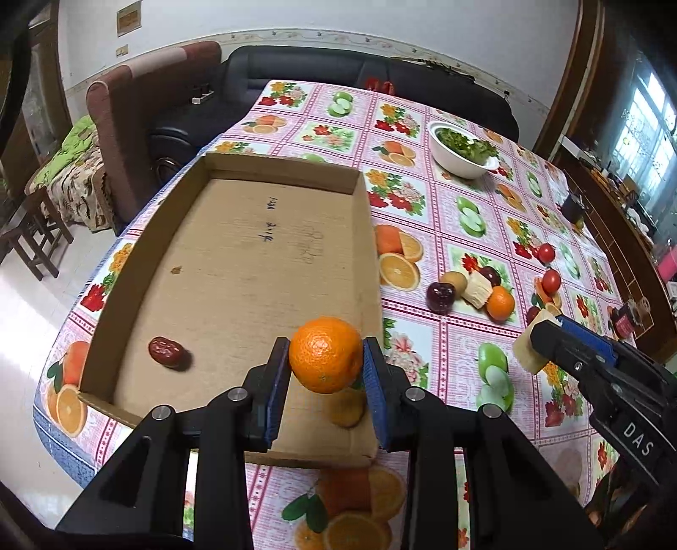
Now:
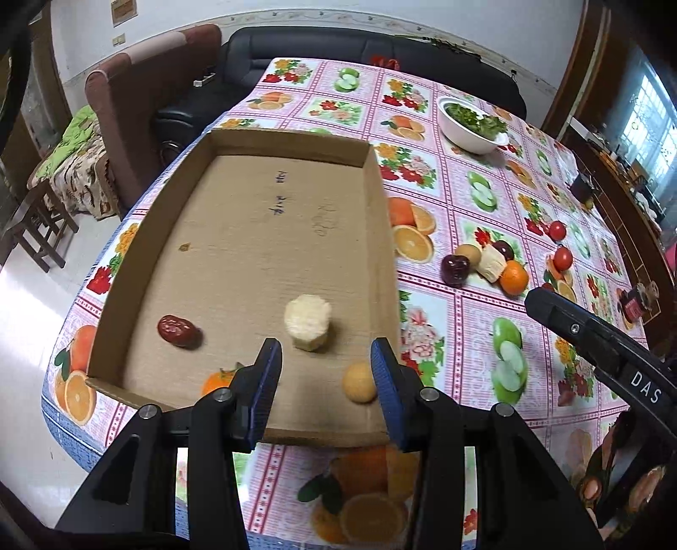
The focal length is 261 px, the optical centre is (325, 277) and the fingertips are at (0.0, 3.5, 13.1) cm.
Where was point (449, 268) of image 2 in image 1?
[435, 296]
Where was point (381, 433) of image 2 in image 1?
[363, 456]
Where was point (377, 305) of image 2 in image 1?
[361, 332]
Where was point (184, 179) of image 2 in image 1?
[178, 201]
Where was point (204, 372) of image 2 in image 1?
[192, 392]
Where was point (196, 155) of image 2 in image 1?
[190, 177]
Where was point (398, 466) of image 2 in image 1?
[381, 487]
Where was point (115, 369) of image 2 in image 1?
[107, 386]
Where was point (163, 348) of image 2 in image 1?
[154, 368]
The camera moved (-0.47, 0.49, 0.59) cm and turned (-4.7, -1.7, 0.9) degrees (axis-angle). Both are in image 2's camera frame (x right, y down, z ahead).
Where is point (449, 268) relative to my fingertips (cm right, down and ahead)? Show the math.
In image 1: (435, 296)
Lens distortion: small
Without the rotation = (435, 296) rotated by (4.7, 1.7, -0.9) degrees = (444, 273)
Parallax in x = 444 − 449 = -5 px, too small to triangulate
Depth by eye ≈ 21.3 cm
Right of the camera ≈ 11.0 cm
Down from the camera ≈ -0.8 cm
From the fingertips = (right, down, depth) − fingertips = (11.0, -0.8, 21.3) − (0.0, 3.5, 13.1) = (11.0, -4.3, 8.2) cm
Between the fingers? no
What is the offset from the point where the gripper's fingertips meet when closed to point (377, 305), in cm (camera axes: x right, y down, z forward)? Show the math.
In image 1: (361, 332)
Lens distortion: small
Without the rotation = (361, 332) rotated by (4.7, 1.7, -0.9) degrees = (369, 310)
Parallax in x = 369 − 377 = -8 px, too small to triangulate
Depth by eye ≈ 19.6 cm
Right of the camera = (x − centre x) × depth / focal length = (377 − 325) × 19.6 / 261 = 3.9 cm
Down from the camera = (y − centre y) × depth / focal length = (305 − 277) × 19.6 / 261 = 2.1 cm
From the fingertips = (right, down, depth) − fingertips = (3.9, 2.1, 19.6) − (0.0, 3.5, 13.1) = (3.9, -1.4, 6.5) cm
Between the fingers? no
